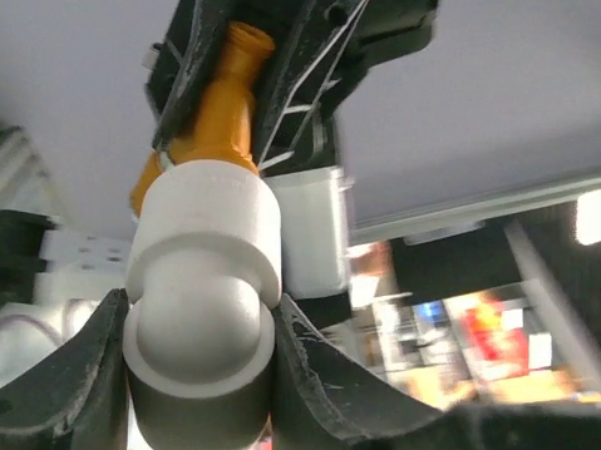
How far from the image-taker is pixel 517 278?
89.1cm

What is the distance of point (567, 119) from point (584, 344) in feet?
13.278

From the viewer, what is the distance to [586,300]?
169.61 inches

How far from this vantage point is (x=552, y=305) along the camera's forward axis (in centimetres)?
451.4

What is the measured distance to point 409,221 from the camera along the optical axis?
0.835 meters

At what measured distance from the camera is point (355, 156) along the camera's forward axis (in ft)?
2.597

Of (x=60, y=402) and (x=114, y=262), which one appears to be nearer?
(x=60, y=402)

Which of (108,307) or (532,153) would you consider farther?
(532,153)

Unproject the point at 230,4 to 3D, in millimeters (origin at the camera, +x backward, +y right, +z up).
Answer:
(-199, -26, 82)

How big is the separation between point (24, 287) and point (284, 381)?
43.5 cm

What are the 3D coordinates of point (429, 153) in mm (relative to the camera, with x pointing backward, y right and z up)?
(-796, 177, 100)

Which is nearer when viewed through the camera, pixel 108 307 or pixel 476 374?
pixel 108 307

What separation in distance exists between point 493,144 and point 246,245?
734mm

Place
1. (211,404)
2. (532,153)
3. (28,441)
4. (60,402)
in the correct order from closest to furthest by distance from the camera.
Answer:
(28,441) → (60,402) → (211,404) → (532,153)

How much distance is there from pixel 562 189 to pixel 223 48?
72.8 cm

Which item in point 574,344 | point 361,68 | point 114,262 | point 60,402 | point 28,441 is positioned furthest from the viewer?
point 574,344

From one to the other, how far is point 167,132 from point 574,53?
0.686 meters

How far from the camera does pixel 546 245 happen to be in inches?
180.05

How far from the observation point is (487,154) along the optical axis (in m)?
0.799

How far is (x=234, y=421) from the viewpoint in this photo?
4.33 inches

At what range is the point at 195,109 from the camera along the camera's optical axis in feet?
0.611

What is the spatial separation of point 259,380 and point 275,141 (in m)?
0.152

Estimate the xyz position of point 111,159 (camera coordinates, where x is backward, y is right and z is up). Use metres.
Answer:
(-0.779, -0.285, 0.098)
